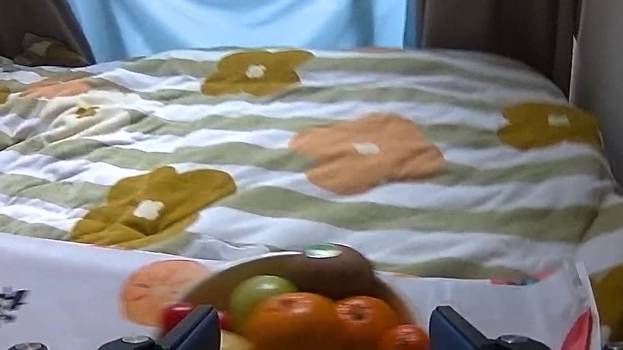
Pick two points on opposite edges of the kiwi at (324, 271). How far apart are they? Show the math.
Actual size ≈ 6.2 cm
Opposite edges: (287, 271), (373, 271)
Size in pixels = 373 - 287 = 86 px
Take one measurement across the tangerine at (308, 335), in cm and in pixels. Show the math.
Actual size ≈ 5.4 cm
Opposite edges: (253, 345), (343, 329)
Size in pixels = √((343 - 253)² + (345 - 329)²) = 91 px
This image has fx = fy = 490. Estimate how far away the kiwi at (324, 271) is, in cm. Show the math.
Depth = focal length × actual size / size in pixels = 490 × 6.2 / 86 = 35.3 cm
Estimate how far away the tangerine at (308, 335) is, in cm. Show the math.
Depth = focal length × actual size / size in pixels = 490 × 5.4 / 91 = 29.1 cm
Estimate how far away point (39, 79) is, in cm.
130.4
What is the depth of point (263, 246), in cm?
71.4
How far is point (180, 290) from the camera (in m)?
0.413
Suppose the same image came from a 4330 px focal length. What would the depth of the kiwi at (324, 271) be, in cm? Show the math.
Depth = focal length × actual size / size in pixels = 4330 × 6.2 / 86 = 312.2 cm
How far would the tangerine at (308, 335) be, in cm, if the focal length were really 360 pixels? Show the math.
Depth = focal length × actual size / size in pixels = 360 × 5.4 / 91 = 21.4 cm
